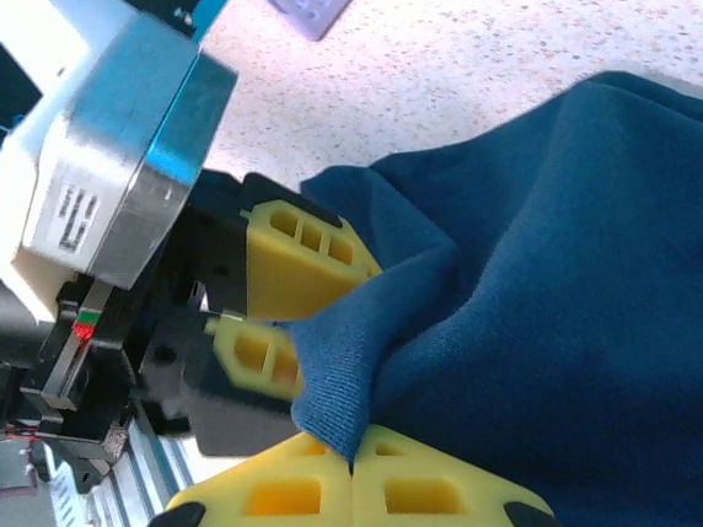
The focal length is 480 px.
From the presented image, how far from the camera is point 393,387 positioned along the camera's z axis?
0.110 metres

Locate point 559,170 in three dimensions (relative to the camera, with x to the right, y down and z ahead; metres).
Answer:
(0.087, -0.039, 0.202)

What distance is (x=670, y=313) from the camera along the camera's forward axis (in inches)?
7.15

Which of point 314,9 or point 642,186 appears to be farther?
point 314,9

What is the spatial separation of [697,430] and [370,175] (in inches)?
8.22

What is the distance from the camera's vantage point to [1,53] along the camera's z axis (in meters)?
0.544

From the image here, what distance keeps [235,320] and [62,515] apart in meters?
0.437

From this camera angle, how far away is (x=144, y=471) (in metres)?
0.390

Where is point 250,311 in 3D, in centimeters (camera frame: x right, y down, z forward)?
(-4.0, 1.9, 18.8)

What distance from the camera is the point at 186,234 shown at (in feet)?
0.516

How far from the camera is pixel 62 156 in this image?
8.2cm

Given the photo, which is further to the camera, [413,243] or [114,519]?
[114,519]

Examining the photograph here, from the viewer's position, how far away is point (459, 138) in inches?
12.38

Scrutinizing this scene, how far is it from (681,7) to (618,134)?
0.111 m

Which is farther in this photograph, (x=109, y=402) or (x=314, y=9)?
(x=314, y=9)

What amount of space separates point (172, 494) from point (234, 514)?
362 millimetres

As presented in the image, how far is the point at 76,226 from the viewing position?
0.313 feet
